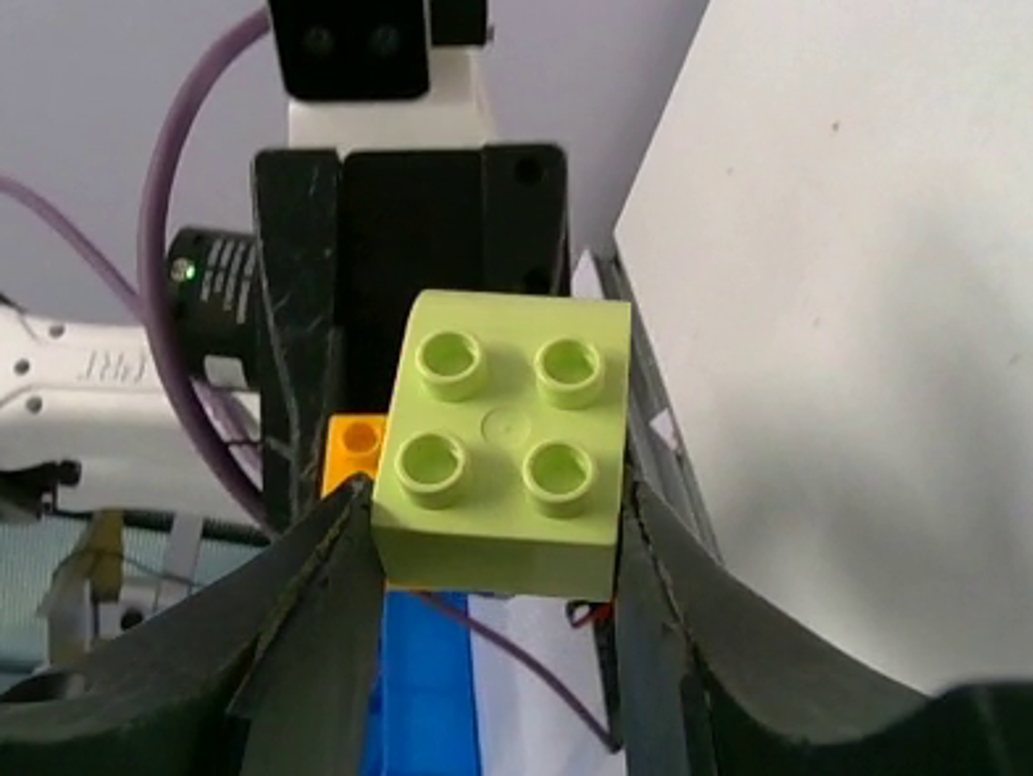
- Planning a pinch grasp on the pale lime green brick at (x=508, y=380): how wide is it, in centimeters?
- 3.0 cm
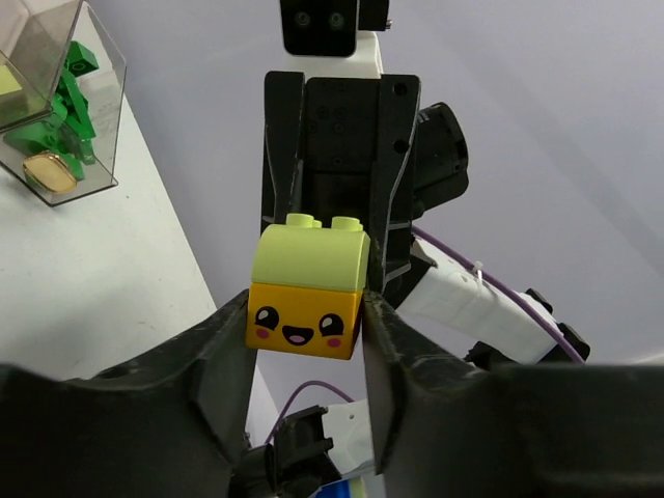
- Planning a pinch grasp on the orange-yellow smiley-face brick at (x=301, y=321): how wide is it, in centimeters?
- 2.0 cm
